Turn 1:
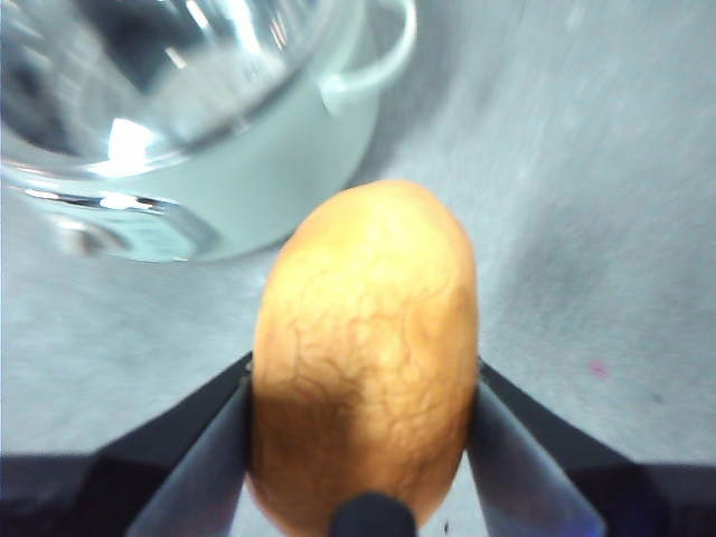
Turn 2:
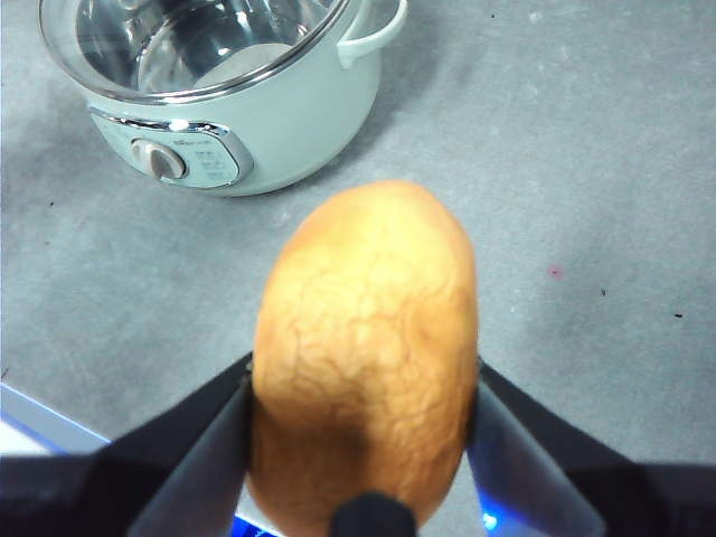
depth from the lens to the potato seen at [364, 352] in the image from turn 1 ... 0.09 m.
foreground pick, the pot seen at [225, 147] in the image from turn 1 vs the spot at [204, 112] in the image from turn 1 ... The pot seen at [225, 147] in the image from turn 1.
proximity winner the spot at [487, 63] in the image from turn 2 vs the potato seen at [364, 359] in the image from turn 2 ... The potato seen at [364, 359] in the image from turn 2.
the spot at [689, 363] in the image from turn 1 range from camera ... 0.31 m.
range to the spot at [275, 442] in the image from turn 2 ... 0.10 m.
